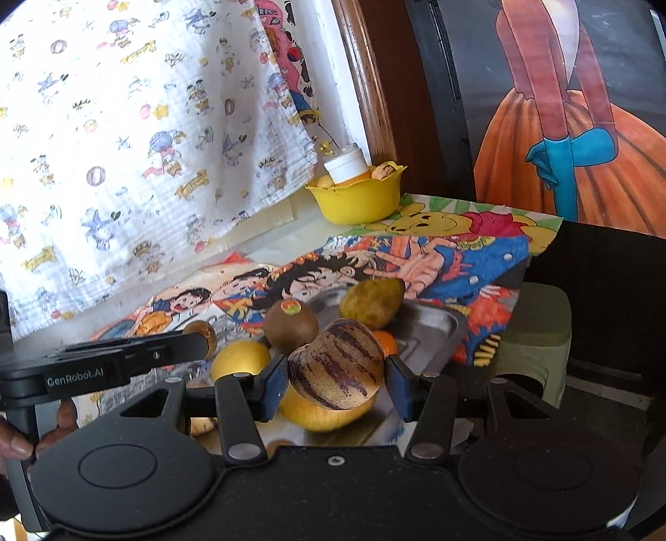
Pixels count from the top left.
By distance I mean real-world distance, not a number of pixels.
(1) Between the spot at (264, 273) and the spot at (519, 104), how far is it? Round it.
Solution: Somewhere around 0.75 m.
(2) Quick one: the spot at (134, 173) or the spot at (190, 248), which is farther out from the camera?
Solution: The spot at (190, 248), I'd say.
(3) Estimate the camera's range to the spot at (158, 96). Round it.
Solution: Its depth is about 0.40 m.
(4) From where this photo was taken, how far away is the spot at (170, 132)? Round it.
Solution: 0.43 m or so.
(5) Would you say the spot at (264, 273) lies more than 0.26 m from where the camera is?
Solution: yes
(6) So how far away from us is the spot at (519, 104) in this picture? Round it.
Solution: Approximately 0.60 m.
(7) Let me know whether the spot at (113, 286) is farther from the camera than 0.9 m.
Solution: no
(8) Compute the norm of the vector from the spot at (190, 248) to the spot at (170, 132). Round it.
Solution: Around 0.22 m, point to point.
